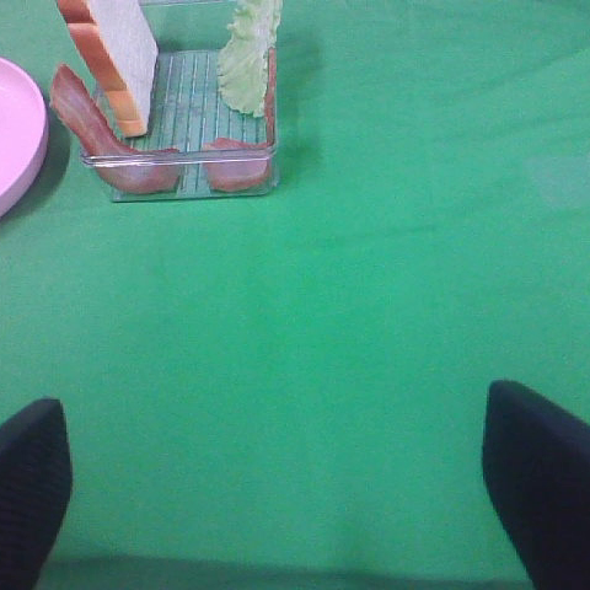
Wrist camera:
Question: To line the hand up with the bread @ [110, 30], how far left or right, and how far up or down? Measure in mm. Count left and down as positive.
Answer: [98, -76]

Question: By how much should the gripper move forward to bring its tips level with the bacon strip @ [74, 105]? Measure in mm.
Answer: 307

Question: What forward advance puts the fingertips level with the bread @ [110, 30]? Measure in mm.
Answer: 350

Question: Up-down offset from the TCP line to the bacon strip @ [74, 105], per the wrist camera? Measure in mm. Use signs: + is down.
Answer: -32

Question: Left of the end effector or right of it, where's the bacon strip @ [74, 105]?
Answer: left

